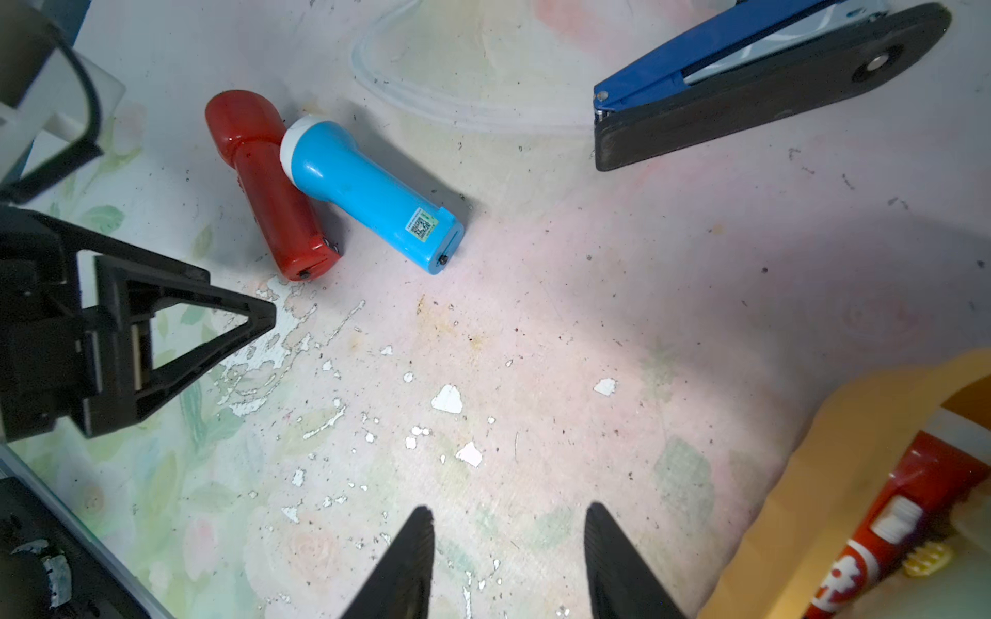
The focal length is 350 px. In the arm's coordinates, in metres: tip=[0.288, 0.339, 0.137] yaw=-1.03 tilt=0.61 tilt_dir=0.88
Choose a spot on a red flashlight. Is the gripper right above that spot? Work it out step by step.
Red flashlight: at (245, 125)
Going straight down, the gripper lands at: (545, 429)
Error right in the image ≈ -0.188 m
Error up in the image ≈ 0.179 m
Image right, in the arm's axes = (cos(yaw), sin(yaw)) = (cos(-1.03), sin(-1.03)) = (0.515, -0.857)
Image up, in the arm's axes = (-sin(yaw), cos(yaw)) = (0.857, 0.515)
Move = error right * image right + error up * image up = -0.188 * (0.515, -0.857) + 0.179 * (0.857, 0.515) = (0.057, 0.253) m
Target = tip + move = (0.288, 0.339) + (0.057, 0.253) = (0.345, 0.592) m
Length of the move = sqrt(0.057^2 + 0.253^2) = 0.259 m
Lined up (within 0.02 m)? 0.259 >= 0.02, so no
